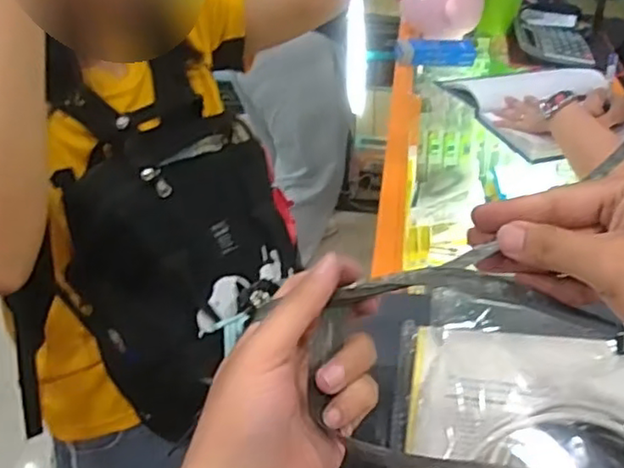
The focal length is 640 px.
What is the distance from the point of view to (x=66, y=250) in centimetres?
75.6

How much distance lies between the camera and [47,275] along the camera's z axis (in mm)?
807

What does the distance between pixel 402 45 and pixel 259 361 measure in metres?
1.095

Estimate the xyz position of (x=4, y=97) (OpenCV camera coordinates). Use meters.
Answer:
(-0.212, -0.096, 0.483)

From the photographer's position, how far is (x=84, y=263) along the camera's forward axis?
739 mm

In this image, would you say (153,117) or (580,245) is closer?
(580,245)

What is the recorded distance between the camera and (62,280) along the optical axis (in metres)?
0.778

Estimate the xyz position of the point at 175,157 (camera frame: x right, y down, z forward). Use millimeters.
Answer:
(-161, -92, 797)

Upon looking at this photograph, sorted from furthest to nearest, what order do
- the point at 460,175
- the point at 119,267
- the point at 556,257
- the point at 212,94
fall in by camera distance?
the point at 460,175, the point at 212,94, the point at 119,267, the point at 556,257

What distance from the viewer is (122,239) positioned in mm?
723

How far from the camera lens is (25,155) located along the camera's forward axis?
50.0cm

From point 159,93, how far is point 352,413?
0.560m

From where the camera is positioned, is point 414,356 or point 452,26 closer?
point 414,356

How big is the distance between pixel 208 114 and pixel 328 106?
125.3cm

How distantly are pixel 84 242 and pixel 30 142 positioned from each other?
245 mm

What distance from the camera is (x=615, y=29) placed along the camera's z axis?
227.3 cm

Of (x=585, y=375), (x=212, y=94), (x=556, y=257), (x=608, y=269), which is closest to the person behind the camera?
(x=608, y=269)

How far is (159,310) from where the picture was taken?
2.410 feet

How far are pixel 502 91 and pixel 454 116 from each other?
0.673ft

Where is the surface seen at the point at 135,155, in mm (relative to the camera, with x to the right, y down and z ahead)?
(-187, -85, 722)

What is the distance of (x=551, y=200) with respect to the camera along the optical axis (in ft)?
1.011

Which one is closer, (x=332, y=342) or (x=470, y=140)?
(x=332, y=342)

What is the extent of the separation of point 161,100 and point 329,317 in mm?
510
